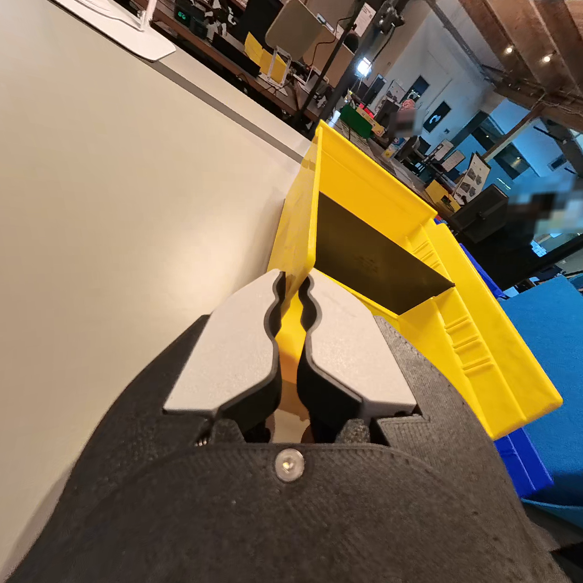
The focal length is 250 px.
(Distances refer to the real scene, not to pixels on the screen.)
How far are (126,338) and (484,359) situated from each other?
27.5 cm

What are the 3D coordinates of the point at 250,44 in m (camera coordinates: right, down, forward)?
(-0.262, -1.575, 1.607)

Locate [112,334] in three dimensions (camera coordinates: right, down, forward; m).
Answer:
(-0.101, 0.024, 0.145)

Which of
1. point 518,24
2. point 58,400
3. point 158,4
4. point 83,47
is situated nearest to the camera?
point 58,400

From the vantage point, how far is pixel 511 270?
167.5cm

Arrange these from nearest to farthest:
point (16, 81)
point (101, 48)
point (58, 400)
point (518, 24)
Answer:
point (58, 400), point (16, 81), point (101, 48), point (518, 24)

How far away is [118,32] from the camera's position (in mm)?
371

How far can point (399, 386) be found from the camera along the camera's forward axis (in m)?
0.069

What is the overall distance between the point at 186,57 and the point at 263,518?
681 millimetres

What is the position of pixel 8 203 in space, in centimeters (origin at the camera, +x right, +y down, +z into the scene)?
(-17.1, -5.3, 15.5)

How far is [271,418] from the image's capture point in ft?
0.550

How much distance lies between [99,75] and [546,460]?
819 millimetres

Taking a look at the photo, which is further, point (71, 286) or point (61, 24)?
point (61, 24)

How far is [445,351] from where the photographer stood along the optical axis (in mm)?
252

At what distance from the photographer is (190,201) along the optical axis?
249 millimetres

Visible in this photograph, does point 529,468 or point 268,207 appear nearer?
point 268,207

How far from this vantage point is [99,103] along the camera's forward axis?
0.258 metres

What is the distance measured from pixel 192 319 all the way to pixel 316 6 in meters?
6.952

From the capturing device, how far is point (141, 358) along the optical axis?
0.480ft

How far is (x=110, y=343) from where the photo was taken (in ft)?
0.467

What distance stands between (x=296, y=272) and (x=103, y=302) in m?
0.118

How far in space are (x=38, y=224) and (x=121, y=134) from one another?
14.6cm

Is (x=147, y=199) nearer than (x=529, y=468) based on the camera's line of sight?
Yes
